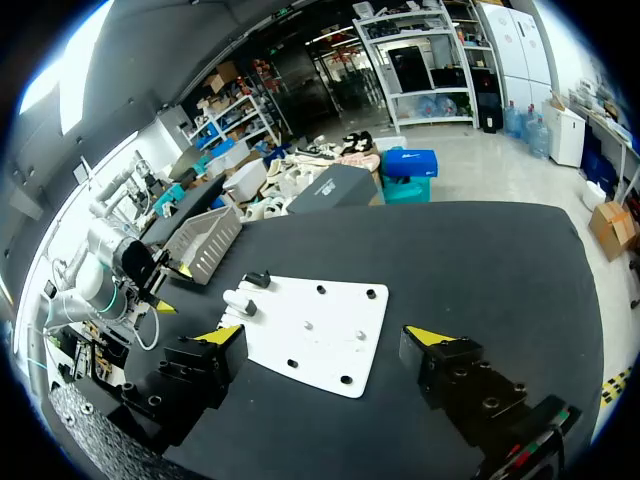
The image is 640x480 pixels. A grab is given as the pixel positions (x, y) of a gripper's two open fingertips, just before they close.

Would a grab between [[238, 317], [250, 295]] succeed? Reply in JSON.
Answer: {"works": true}

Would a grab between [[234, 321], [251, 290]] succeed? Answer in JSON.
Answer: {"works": true}

